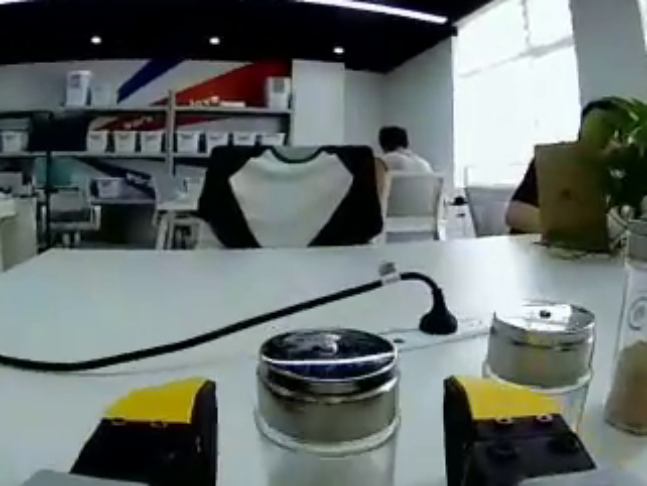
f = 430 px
[request] Can you tell how far the surface at column 35, row 436 is from the camera? Reply in plain English.
[reply] The distance between the lens and the surface at column 35, row 436 is 18.0 centimeters.
[request] Can you tell how far the surface at column 617, row 255 is from the camera? Reply in plain English.
[reply] The distance between the lens and the surface at column 617, row 255 is 75.4 centimeters.
[request] Can you tell how far the surface at column 323, row 115 is from the camera? Reply in plain English.
[reply] The distance between the lens and the surface at column 323, row 115 is 507.4 centimeters.
[request] Can you tell how far the surface at column 220, row 138 is from the camera? Reply in plain English.
[reply] The distance between the lens and the surface at column 220, row 138 is 469.0 centimeters.
